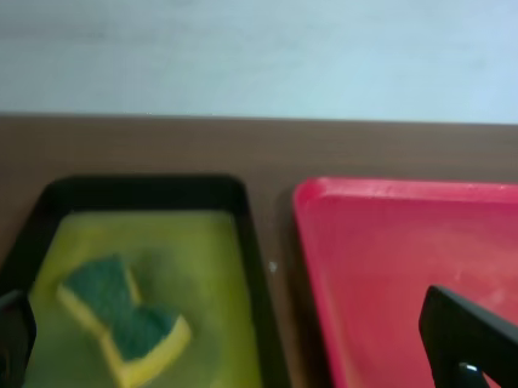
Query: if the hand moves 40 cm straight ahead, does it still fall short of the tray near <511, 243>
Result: no
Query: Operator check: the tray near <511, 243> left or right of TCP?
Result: Right, that's it.
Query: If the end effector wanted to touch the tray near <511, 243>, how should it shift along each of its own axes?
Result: Move the gripper 27.2 cm to the right, 15.8 cm down and 24.0 cm forward.
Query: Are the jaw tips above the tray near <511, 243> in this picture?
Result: No.
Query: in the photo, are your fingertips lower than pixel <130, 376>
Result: No.
